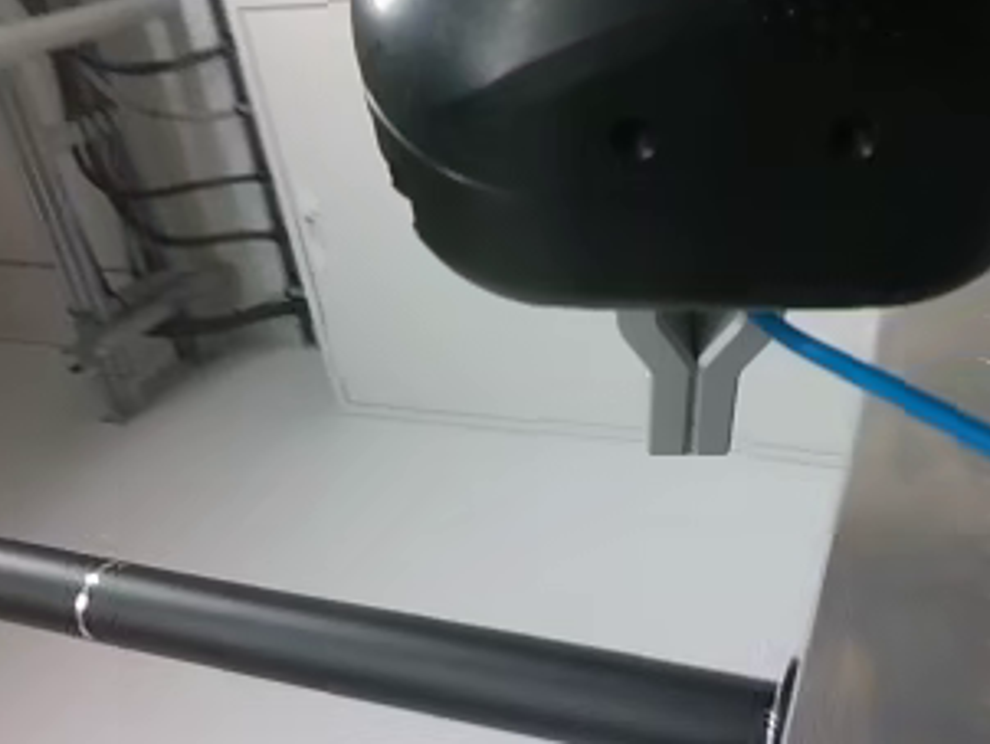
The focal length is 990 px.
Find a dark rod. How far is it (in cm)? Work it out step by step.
Pixel: (509, 683)
Endpoints: (327, 688), (343, 605)
Size in the image = sqrt((343 - 327)**2 + (688 - 605)**2) = 85 px
Real size ~ 2.7 cm
Depth = focal length * real size / size in the image = 990 * 2.7 / 85 = 31.4 cm
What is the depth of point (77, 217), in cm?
175.5
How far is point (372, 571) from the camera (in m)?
1.40
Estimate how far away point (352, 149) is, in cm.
151.9
